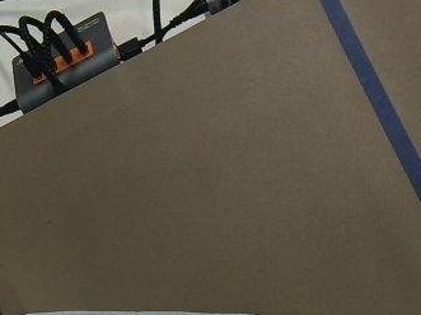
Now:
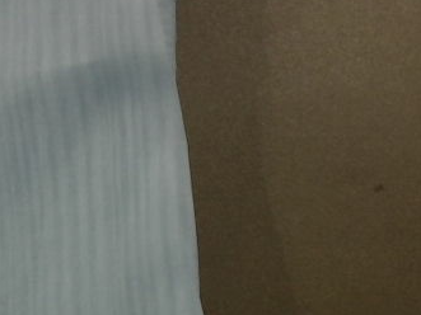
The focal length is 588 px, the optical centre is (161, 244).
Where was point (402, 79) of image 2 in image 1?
out of view
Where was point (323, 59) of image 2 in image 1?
out of view
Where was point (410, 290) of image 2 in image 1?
out of view
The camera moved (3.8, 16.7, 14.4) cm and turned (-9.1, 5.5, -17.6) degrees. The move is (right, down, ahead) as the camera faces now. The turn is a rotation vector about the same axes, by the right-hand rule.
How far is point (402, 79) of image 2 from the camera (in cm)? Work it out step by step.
In image 1: out of view, so can't triangulate
Depth by eye ~ 17.3 cm
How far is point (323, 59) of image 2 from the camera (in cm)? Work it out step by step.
In image 1: out of view, so can't triangulate
Depth by eye ~ 17.7 cm
